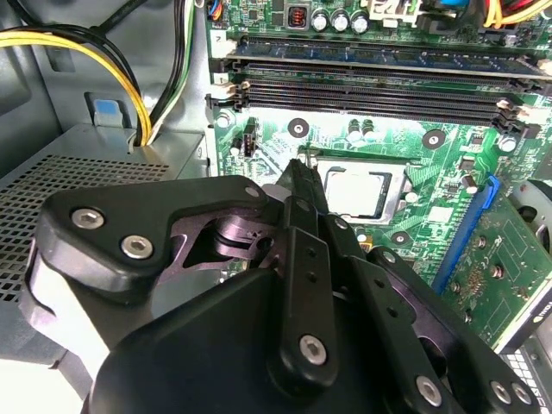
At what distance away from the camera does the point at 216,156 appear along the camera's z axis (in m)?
0.222

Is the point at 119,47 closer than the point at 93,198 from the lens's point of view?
No

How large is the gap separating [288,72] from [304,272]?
0.125m

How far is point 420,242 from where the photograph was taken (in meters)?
0.234

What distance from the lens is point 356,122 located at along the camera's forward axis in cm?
18.8

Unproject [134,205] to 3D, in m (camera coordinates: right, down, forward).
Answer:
(-0.034, 0.000, 0.081)

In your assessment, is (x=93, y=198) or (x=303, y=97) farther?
(x=303, y=97)

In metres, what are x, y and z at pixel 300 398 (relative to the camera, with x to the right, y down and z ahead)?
(0.005, 0.035, 0.061)

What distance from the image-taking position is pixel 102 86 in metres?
0.204

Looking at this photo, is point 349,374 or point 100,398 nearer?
point 100,398

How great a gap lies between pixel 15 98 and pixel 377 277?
213mm

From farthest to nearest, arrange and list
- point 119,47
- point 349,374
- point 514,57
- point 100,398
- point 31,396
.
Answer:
1. point 119,47
2. point 514,57
3. point 31,396
4. point 349,374
5. point 100,398

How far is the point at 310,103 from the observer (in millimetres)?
179

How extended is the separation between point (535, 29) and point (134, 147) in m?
0.208

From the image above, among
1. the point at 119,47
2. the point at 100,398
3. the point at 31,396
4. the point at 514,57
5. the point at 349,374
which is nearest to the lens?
the point at 100,398

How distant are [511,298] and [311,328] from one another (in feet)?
0.484

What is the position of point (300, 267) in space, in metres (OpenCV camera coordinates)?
(0.006, 0.016, 0.085)

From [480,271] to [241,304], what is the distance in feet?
0.574

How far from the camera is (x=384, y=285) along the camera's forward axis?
0.095 metres

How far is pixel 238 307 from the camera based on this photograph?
0.073 meters

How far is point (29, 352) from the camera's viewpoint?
0.098 meters

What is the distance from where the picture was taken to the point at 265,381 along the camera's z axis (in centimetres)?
6.1

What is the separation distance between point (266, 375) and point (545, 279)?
0.475 feet
